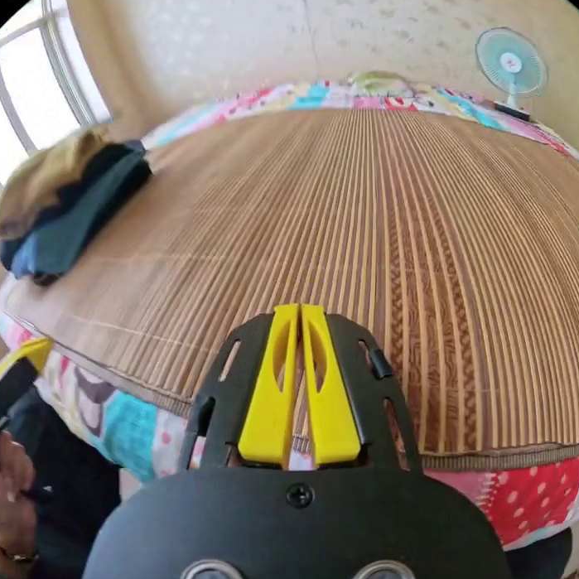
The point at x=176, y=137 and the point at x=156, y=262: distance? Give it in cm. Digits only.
92.0

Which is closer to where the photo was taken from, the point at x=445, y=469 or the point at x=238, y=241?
point at x=445, y=469

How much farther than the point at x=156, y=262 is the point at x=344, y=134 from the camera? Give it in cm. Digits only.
17.7

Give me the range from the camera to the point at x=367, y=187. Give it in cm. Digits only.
31.8

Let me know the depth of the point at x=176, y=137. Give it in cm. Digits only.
87.0

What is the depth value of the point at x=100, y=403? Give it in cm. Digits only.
18.8

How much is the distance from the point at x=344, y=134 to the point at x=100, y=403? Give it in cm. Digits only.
66.5

